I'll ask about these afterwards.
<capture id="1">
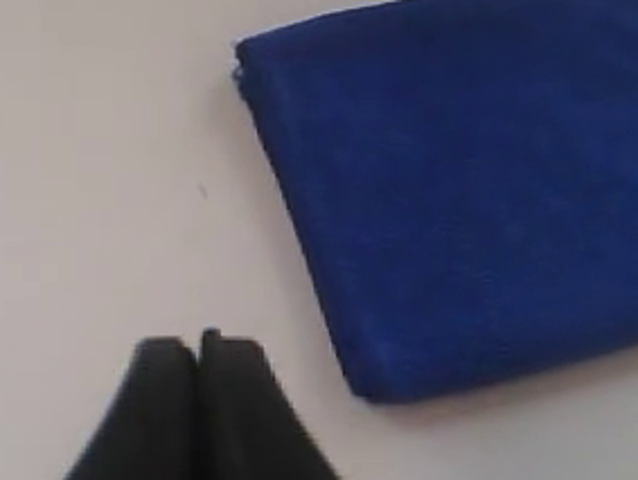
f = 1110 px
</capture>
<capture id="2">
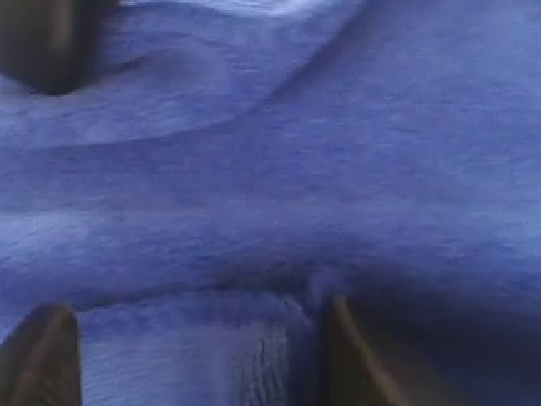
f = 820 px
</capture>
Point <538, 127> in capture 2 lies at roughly 13.8 cm from the camera.
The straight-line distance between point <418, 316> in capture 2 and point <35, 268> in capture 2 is 6.6 cm.
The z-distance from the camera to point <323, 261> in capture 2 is 13.4 cm.
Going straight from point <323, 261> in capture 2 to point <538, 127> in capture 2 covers 4.1 cm.
